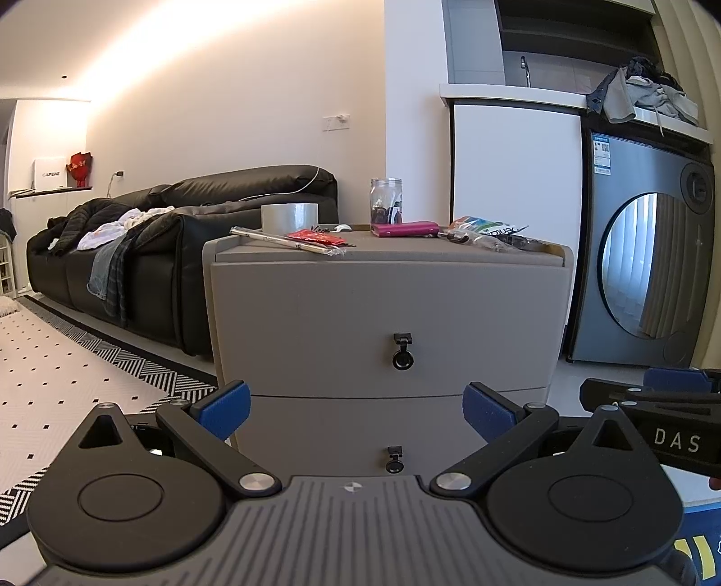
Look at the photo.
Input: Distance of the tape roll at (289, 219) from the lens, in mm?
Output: 477 mm
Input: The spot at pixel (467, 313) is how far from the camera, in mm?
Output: 344 mm
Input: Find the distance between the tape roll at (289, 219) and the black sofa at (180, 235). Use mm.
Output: 554 mm
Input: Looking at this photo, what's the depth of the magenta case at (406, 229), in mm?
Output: 525 mm
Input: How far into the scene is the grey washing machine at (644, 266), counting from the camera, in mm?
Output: 799 mm
